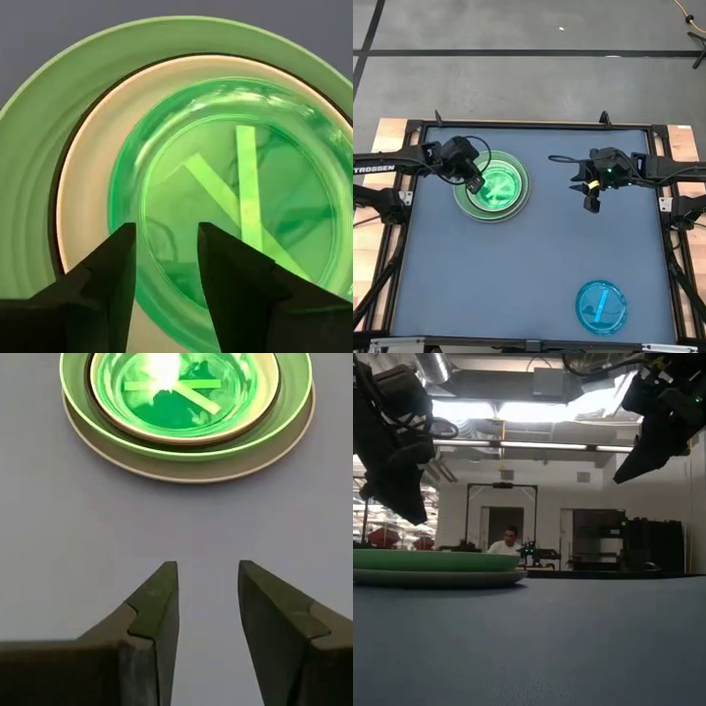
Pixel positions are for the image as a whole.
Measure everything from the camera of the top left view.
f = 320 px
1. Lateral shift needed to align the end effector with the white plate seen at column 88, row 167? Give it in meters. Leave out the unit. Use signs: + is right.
-0.037
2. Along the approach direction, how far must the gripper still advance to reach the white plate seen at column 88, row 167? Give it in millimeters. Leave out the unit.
71
